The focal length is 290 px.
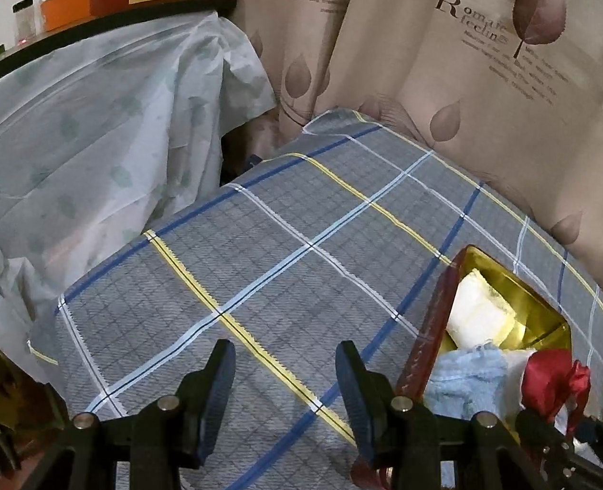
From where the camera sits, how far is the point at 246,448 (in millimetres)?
155

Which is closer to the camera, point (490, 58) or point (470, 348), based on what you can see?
point (470, 348)

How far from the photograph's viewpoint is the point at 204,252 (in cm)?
25.2

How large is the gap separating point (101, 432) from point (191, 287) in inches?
6.87

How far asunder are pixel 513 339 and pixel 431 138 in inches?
14.84

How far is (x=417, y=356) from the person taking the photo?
201mm

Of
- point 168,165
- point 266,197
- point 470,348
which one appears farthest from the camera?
point 168,165

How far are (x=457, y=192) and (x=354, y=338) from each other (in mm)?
311

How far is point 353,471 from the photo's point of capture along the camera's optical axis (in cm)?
15.4

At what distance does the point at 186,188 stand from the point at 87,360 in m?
0.619

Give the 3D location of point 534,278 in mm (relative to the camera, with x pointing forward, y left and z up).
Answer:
(320, -336, -39)

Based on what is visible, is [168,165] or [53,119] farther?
[168,165]

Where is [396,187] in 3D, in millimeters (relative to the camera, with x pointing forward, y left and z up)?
(375, -127, 79)

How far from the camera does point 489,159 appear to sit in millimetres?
417

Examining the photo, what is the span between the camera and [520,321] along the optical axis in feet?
0.864

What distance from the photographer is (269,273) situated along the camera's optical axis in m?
0.251

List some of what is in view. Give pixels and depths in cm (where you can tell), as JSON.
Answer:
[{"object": "white towel", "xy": [514, 359], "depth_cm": 18.3}, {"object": "blue towel", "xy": [466, 383], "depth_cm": 17.9}, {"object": "tray", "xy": [523, 297], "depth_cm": 24.7}, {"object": "plastic-covered shelf", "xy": [51, 140], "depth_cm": 38.5}, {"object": "red cloth", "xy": [547, 378]}, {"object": "leaf-print curtain", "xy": [481, 58], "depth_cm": 32.9}]

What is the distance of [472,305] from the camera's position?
23.6cm
